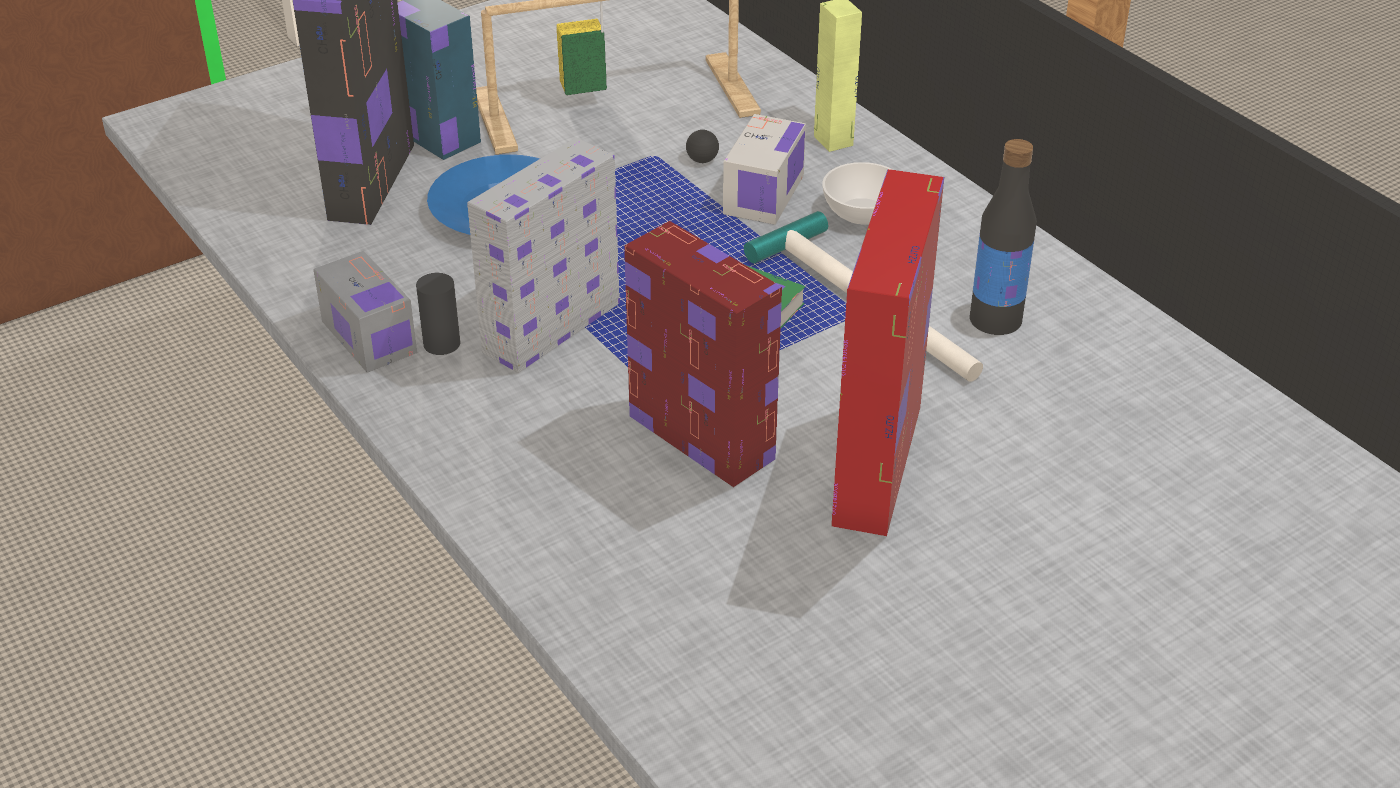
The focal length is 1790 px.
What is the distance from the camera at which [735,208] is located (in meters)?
2.208

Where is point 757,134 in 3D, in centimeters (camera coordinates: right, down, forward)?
(7.1, -32.1, 221.7)

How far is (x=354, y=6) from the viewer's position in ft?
6.752

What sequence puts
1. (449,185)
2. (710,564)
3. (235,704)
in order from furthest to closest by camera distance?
(235,704), (449,185), (710,564)

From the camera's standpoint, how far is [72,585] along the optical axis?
2.884 meters

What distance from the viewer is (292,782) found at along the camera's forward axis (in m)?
2.582

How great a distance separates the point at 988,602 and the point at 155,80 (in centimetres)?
220.2

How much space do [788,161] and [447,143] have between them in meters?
0.449

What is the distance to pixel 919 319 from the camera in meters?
1.736

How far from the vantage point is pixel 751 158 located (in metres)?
2.175

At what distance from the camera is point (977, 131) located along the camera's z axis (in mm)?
2336

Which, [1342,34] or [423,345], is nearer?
[423,345]

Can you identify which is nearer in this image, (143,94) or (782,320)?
(782,320)

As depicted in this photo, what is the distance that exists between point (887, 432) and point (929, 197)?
230mm

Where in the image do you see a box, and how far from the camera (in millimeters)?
(763, 169), 2159 millimeters

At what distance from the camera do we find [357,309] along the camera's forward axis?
1.945m

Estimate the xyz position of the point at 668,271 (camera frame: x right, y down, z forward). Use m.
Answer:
(-0.031, -0.119, 1.745)

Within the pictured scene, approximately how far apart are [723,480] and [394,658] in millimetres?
1093
